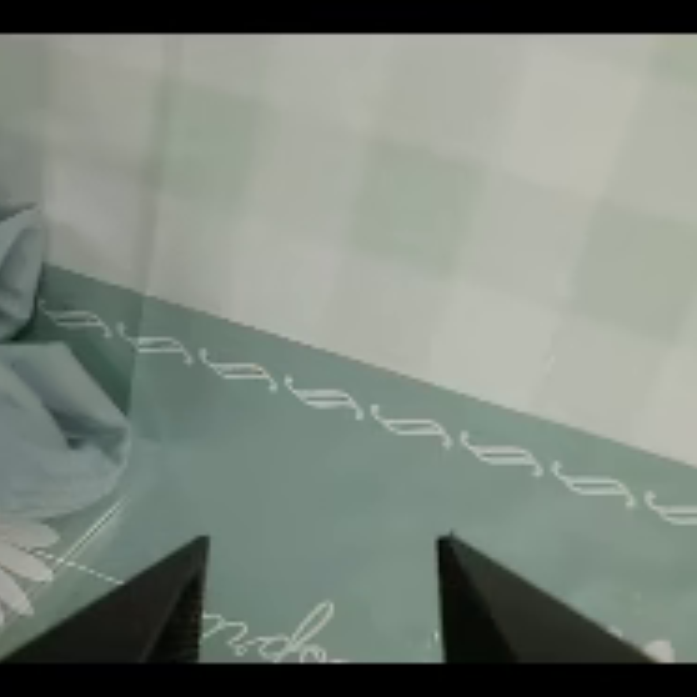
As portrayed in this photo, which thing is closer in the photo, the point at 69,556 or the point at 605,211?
the point at 605,211

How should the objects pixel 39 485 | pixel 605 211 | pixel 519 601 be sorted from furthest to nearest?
pixel 39 485
pixel 605 211
pixel 519 601

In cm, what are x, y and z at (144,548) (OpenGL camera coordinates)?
(-8.9, -8.7, -36.6)

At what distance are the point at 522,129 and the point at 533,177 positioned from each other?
0.016 m

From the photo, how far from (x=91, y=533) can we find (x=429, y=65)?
0.773ft

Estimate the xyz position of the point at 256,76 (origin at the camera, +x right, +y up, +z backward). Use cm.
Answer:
(-3.2, 9.4, -30.2)

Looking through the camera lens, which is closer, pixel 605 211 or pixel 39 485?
pixel 605 211

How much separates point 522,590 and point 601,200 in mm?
169

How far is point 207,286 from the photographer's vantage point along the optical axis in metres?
0.329

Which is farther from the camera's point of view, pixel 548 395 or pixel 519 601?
pixel 548 395

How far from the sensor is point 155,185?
0.321 m

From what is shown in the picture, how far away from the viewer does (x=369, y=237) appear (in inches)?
12.24

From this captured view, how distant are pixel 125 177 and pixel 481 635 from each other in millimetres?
227

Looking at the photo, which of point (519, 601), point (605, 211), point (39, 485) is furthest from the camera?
point (39, 485)

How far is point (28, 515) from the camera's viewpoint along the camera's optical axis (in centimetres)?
36.9

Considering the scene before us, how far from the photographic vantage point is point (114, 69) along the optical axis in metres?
0.310

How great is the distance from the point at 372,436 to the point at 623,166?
0.429 ft

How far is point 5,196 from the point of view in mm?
334

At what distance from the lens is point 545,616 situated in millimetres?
148

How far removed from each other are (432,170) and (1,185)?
16.7 centimetres

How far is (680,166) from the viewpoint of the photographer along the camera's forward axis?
0.284 metres

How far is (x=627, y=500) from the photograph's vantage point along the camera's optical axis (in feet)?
1.045

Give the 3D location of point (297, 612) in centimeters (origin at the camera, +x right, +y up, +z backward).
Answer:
(-2.1, -11.3, -36.0)
